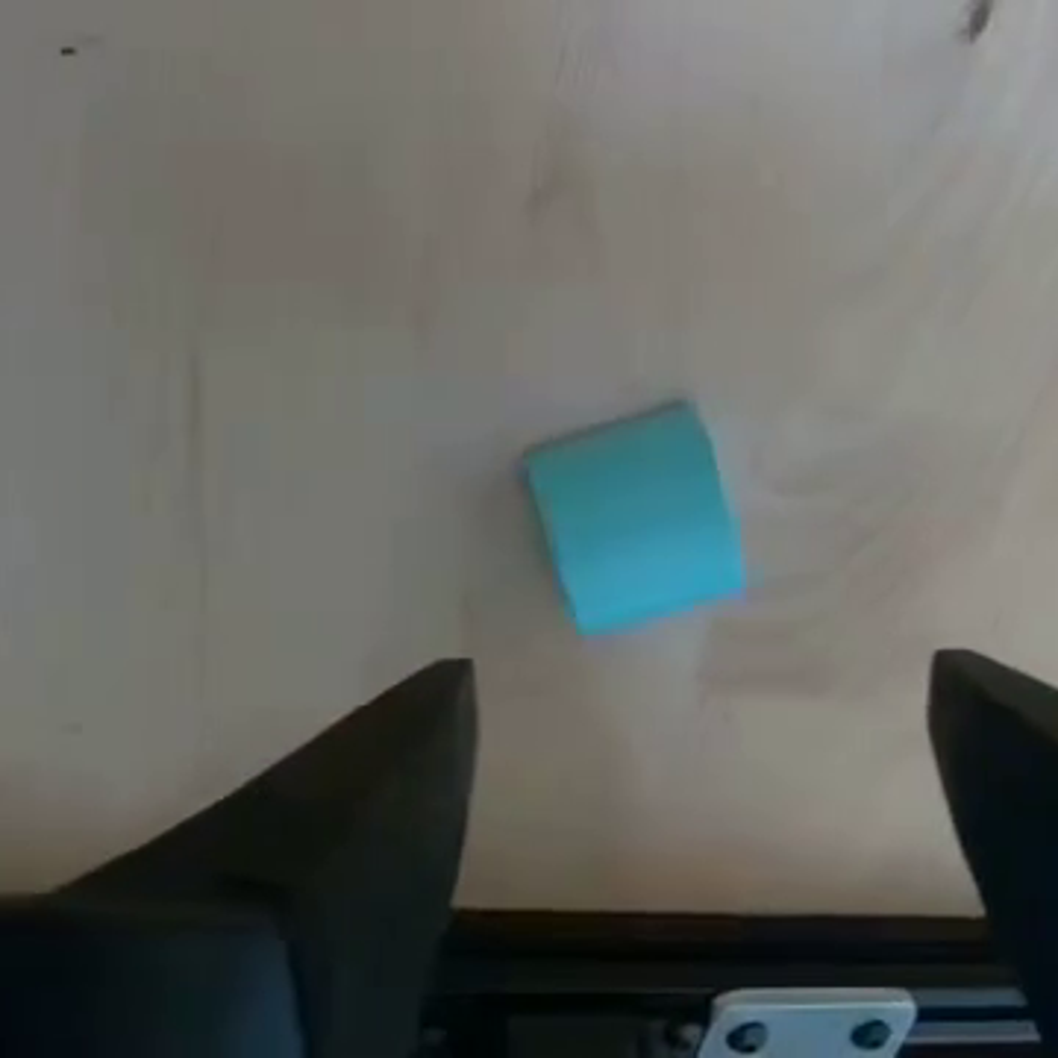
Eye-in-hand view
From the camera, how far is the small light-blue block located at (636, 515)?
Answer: Approximately 153 mm.
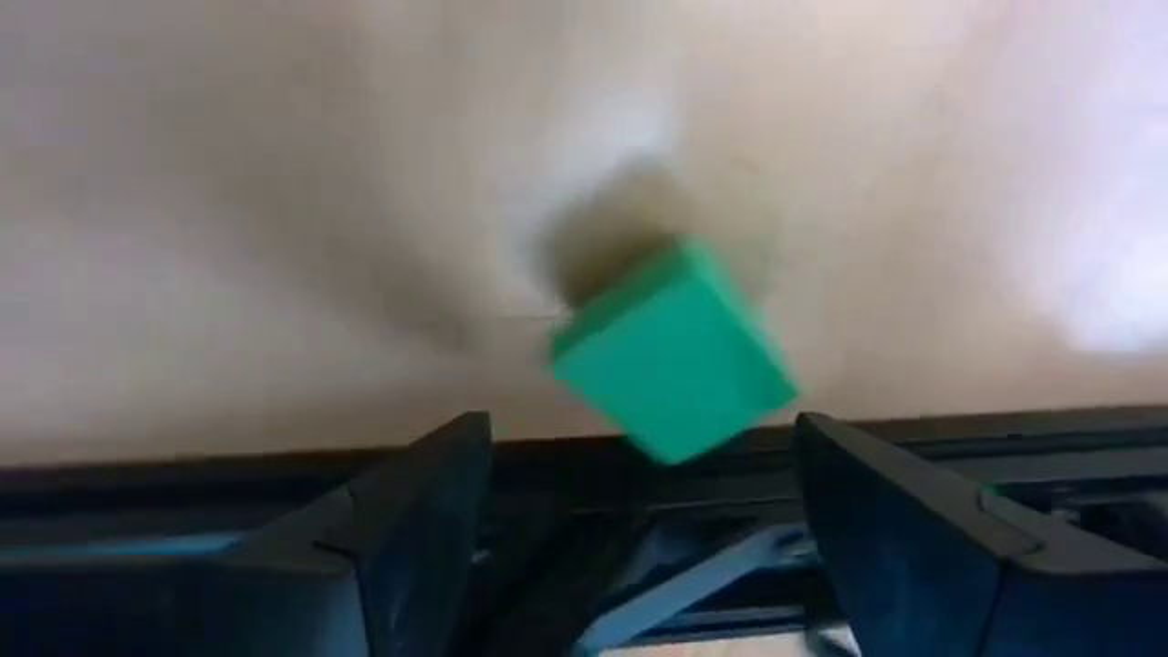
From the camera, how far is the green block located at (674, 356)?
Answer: Approximately 101 mm.
